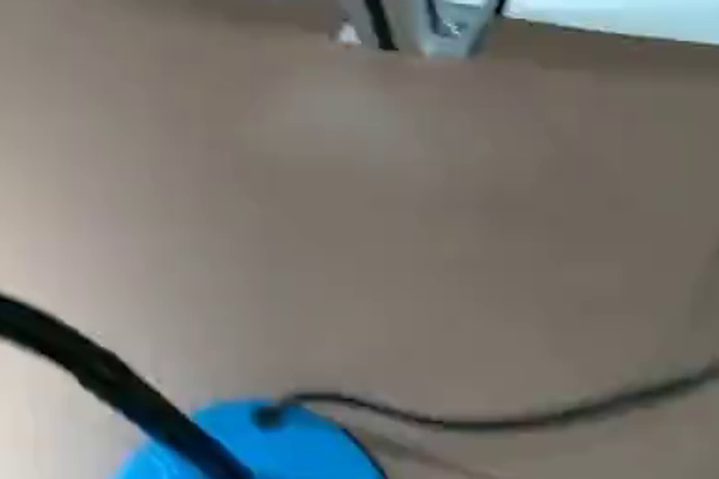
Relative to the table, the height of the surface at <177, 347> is 0.0 centimeters.
